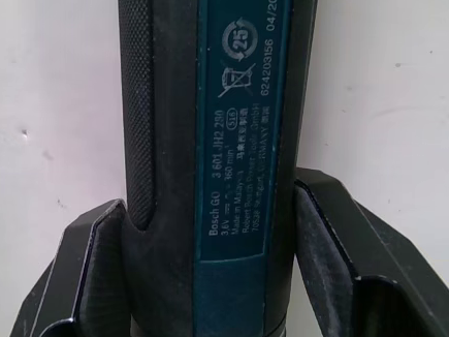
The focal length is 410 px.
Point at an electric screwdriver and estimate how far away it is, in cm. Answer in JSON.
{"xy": [217, 3], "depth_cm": 6.1}
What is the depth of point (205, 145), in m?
0.068
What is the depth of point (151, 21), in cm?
6.5
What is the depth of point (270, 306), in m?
0.083
